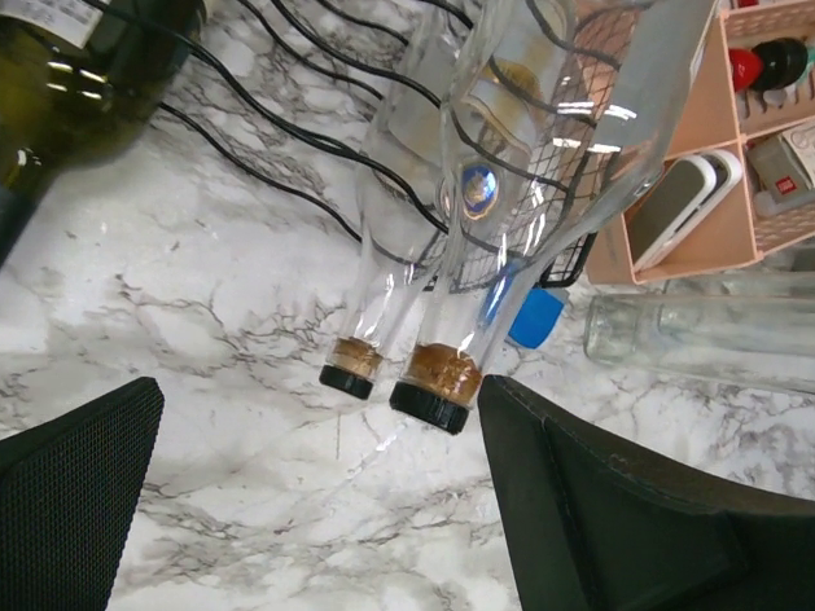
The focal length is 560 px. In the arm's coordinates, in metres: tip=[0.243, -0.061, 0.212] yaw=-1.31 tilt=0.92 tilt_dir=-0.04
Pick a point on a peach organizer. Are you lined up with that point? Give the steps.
Peach organizer: at (727, 122)
Spot straight below the gripper: (206, 346)
Offset right in the picture ≈ 0.323 m
Offset up in the picture ≈ 0.147 m
Picture right, in the arm's axes = (cos(yaw), sin(yaw)) = (cos(-1.31), sin(-1.31)) = (0.258, -0.966)
Picture up, in the arm's axes = (-sin(yaw), cos(yaw)) = (0.966, 0.258)
Move = offset right * picture right + offset up * picture up = 0.323 * (0.258, -0.966) + 0.147 * (0.966, 0.258) = (0.225, -0.274) m
Goal = tip + move = (0.243, -0.061) + (0.225, -0.274) = (0.468, -0.335) m
Distance to move = sqrt(0.225^2 + (-0.274)^2) = 0.355 m
Lined up (within 0.02 m)? 0.355 >= 0.02, so no
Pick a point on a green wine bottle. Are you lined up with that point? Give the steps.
Green wine bottle: at (75, 67)
Spot straight below the gripper: (206, 346)
Offset right in the picture ≈ -0.067 m
Offset up in the picture ≈ 0.119 m
Picture right, in the arm's axes = (cos(yaw), sin(yaw)) = (cos(-1.31), sin(-1.31)) = (0.258, -0.966)
Picture up, in the arm's axes = (-sin(yaw), cos(yaw)) = (0.966, 0.258)
Move = offset right * picture right + offset up * picture up = -0.067 * (0.258, -0.966) + 0.119 * (0.966, 0.258) = (0.098, 0.095) m
Goal = tip + move = (0.243, -0.061) + (0.098, 0.095) = (0.341, 0.034) m
Distance to move = sqrt(0.098^2 + 0.095^2) = 0.136 m
Lined up (within 0.02 m)? 0.136 >= 0.02, so no
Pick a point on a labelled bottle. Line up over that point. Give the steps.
Labelled bottle: at (403, 238)
Spot straight below the gripper: (206, 346)
Offset right in the picture ≈ 0.127 m
Offset up in the picture ≈ 0.069 m
Picture right, in the arm's axes = (cos(yaw), sin(yaw)) = (cos(-1.31), sin(-1.31)) = (0.258, -0.966)
Picture up, in the arm's axes = (-sin(yaw), cos(yaw)) = (0.966, 0.258)
Move = offset right * picture right + offset up * picture up = 0.127 * (0.258, -0.966) + 0.069 * (0.966, 0.258) = (0.099, -0.105) m
Goal = tip + move = (0.243, -0.061) + (0.099, -0.105) = (0.342, -0.166) m
Distance to move = sqrt(0.099^2 + (-0.105)^2) = 0.144 m
Already lined up (within 0.02 m)? 0.144 >= 0.02, so no
